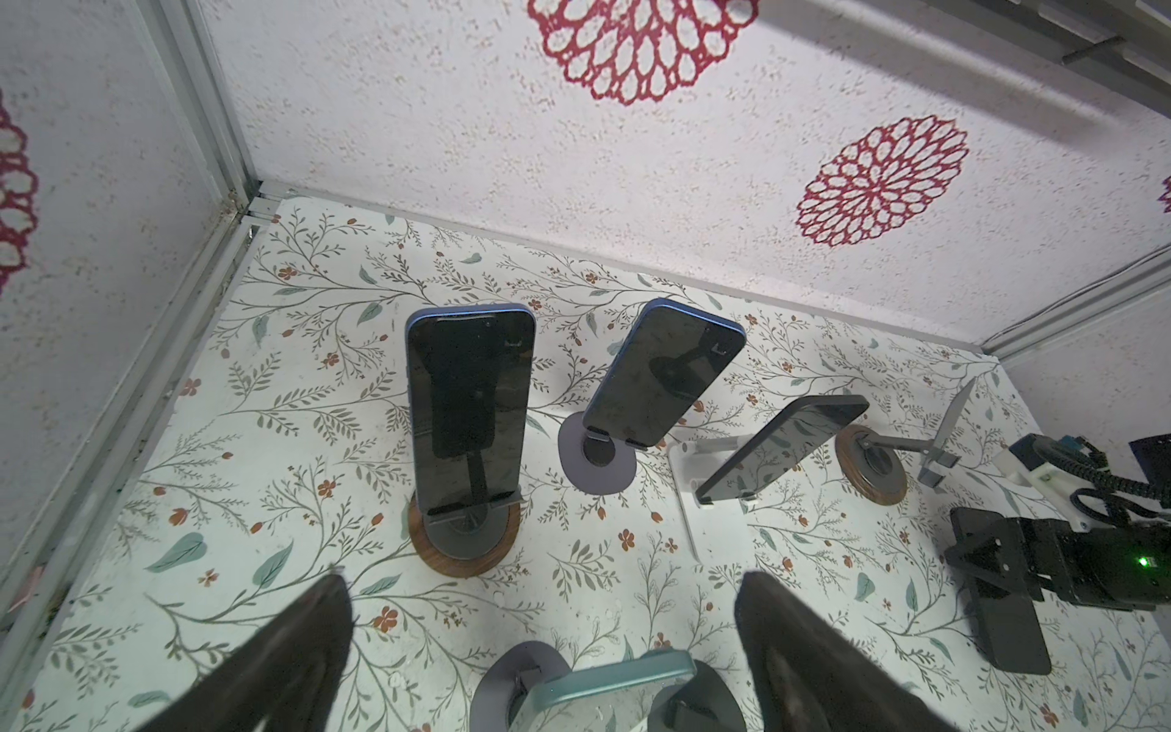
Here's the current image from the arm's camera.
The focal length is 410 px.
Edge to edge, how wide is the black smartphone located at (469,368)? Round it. 7 cm
